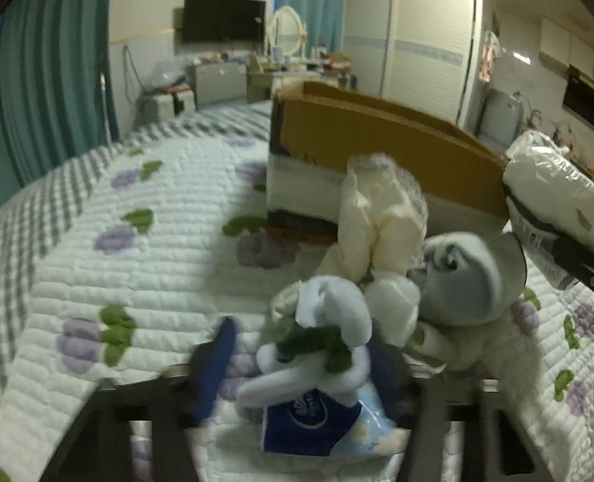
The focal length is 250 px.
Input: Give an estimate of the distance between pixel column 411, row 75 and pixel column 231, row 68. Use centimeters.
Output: approximately 158.4 cm
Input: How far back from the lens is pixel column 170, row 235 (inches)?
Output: approximately 7.8 in
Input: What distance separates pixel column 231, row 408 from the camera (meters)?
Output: approximately 0.116 m
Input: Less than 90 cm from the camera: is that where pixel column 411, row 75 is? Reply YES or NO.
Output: NO
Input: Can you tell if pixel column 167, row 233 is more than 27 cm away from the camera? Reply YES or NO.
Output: NO
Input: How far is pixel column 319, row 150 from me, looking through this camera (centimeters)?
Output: approximately 15.3 cm
